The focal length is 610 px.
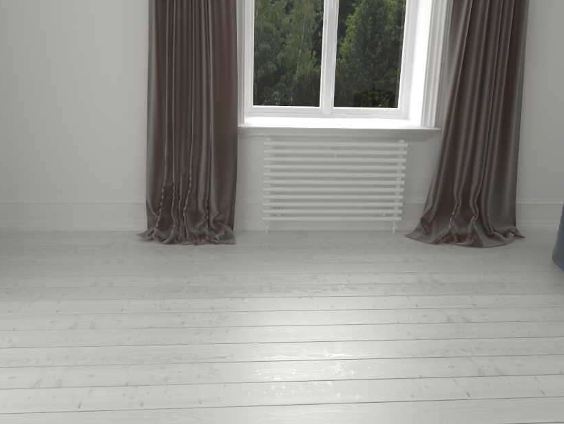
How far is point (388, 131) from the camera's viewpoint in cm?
372

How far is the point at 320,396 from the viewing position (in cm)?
219

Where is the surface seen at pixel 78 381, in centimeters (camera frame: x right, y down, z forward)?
(-75, 62, 224)

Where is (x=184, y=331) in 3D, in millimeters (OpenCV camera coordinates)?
(-421, 512, 2614)

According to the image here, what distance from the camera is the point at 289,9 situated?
3854mm

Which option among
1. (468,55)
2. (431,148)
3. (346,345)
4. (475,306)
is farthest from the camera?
(431,148)

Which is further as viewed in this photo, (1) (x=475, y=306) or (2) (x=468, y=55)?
(2) (x=468, y=55)

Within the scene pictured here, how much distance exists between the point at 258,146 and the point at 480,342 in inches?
71.1

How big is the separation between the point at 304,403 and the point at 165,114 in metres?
2.02

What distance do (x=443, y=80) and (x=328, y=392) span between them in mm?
2256

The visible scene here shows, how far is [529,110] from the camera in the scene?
381 cm

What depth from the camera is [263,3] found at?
383cm

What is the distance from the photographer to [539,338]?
8.63 ft

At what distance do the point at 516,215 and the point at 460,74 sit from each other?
1057mm

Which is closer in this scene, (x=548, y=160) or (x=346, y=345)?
(x=346, y=345)

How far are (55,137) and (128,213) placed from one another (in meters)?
0.62

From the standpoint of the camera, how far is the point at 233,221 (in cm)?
373

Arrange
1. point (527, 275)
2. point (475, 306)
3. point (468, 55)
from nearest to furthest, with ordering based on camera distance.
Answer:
point (475, 306) → point (527, 275) → point (468, 55)

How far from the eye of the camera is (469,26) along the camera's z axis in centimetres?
354

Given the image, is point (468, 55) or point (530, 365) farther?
point (468, 55)

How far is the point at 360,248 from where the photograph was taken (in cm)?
362

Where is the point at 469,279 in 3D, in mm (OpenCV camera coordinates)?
(1001, 359, 3222)

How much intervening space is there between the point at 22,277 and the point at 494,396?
2303 millimetres
